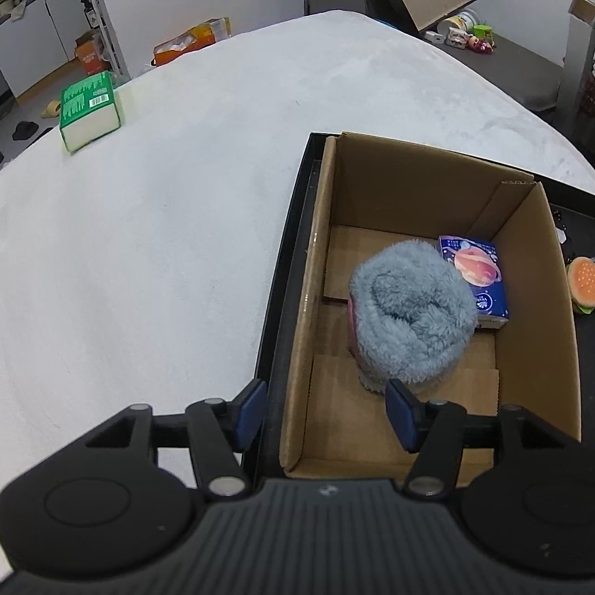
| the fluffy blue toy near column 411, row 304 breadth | 7.3 centimeters |
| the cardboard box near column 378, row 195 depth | 24.1 centimeters |
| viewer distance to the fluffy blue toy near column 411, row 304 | 18.7 centimeters |
